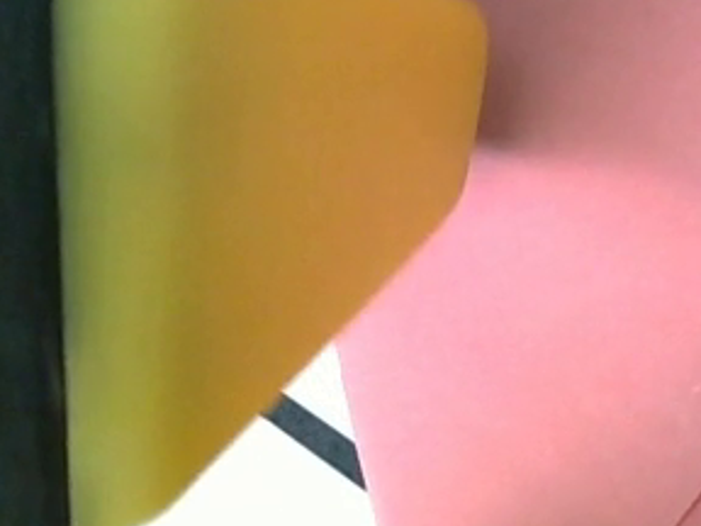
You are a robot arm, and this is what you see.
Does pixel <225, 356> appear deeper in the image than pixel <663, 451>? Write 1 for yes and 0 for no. 0
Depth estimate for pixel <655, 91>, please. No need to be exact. I'd say 7 centimeters.
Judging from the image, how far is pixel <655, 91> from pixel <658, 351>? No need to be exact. Approximately 2 centimeters.
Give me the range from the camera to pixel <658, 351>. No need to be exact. Depth: 7 centimeters.
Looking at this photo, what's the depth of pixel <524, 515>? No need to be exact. About 8 centimeters from the camera.
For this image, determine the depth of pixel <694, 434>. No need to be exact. Looks like 7 centimeters.
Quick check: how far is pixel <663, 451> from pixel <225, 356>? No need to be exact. About 4 centimeters.
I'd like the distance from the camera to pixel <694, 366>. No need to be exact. About 7 centimeters.
